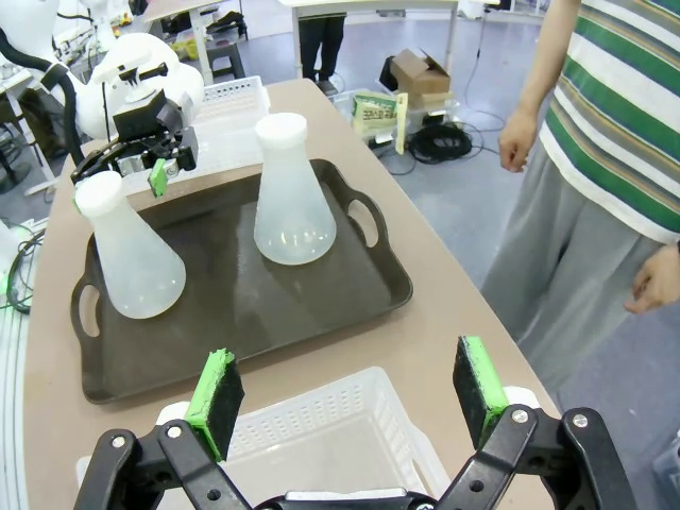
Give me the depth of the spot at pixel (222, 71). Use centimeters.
Its depth is about 272.0 centimeters.

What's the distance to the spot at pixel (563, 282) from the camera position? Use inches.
It's about 25.4 inches away.

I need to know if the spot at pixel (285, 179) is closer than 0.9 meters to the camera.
yep

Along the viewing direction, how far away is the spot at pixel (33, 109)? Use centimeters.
Roughly 194.2 centimeters.

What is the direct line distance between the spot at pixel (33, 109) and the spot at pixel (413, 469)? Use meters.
3.076 meters

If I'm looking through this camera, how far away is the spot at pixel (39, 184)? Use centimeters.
Its depth is about 223.0 centimeters.

